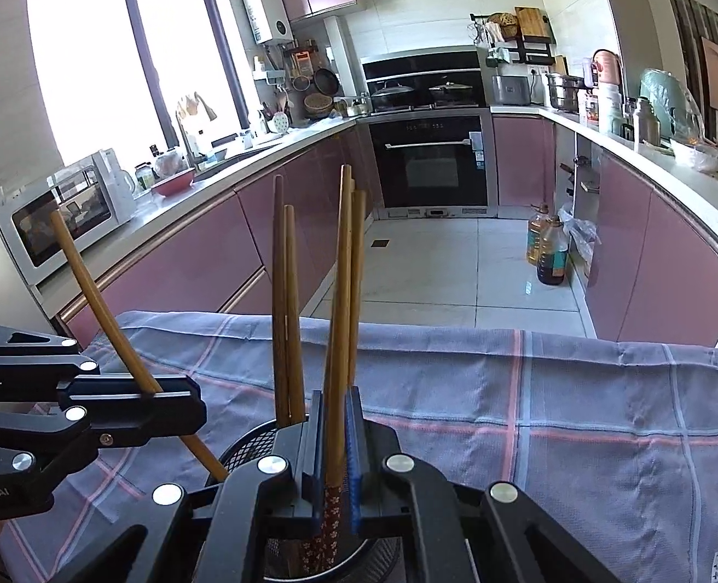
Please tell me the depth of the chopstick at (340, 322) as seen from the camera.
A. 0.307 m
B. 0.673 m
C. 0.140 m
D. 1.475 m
C
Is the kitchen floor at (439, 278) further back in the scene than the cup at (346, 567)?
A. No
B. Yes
B
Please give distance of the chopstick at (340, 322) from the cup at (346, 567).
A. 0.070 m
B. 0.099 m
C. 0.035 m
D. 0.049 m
B
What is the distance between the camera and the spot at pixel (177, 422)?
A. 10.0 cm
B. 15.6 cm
A
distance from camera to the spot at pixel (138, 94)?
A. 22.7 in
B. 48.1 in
B
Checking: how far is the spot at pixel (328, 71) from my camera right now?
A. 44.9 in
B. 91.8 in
B
